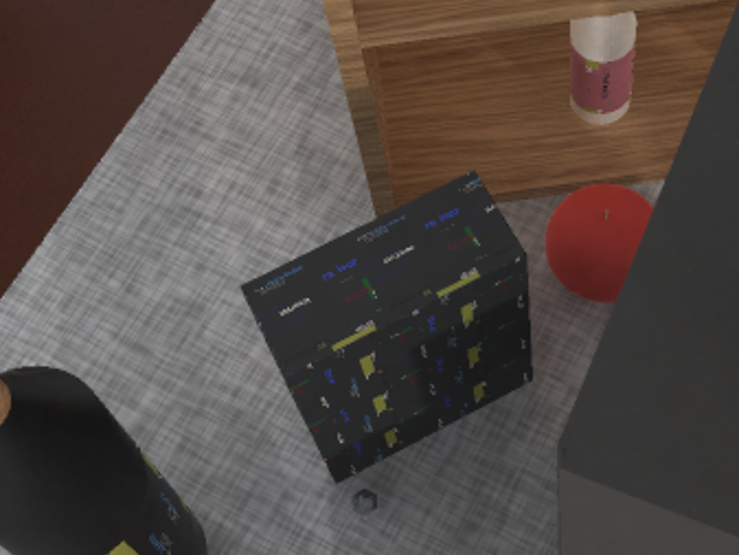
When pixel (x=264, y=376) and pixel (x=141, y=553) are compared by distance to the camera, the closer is pixel (x=141, y=553).
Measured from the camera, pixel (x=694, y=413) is 47 centimetres away.
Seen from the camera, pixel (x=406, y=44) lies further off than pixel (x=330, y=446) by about 18 centimetres.
